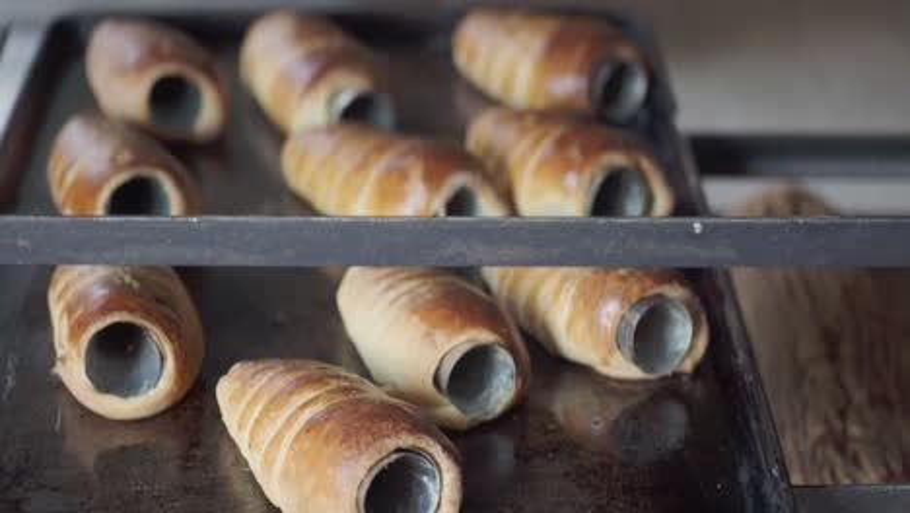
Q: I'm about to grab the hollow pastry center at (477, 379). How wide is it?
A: 31mm.
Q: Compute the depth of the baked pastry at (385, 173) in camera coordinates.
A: 943mm.
